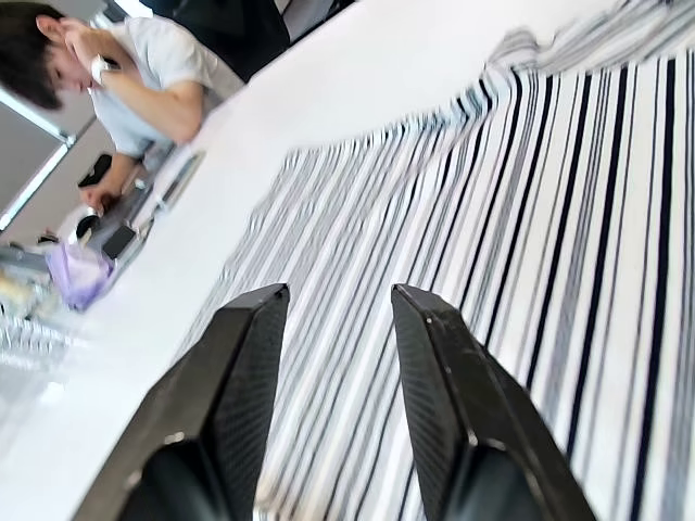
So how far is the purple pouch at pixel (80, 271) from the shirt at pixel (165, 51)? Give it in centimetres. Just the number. 62.6
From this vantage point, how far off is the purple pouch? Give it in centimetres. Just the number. 58.1
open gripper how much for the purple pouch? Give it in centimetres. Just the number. 11.8
